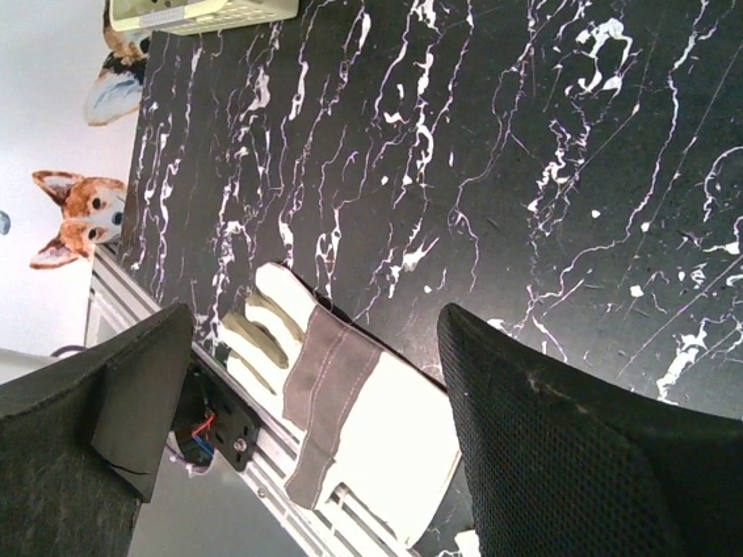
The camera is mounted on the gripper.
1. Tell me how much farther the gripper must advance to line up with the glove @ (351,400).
Projected onto the approach axis, the distance from the fingertips to the glove @ (351,400) comes to 9.4 centimeters.
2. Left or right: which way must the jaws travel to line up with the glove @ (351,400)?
In the photo, the glove @ (351,400) is found to the right of the gripper.
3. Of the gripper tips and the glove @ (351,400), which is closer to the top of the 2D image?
The gripper tips are nearer the top of the 2D image than the glove @ (351,400).
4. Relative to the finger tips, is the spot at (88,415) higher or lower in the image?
The spot at (88,415) is lower in the image.
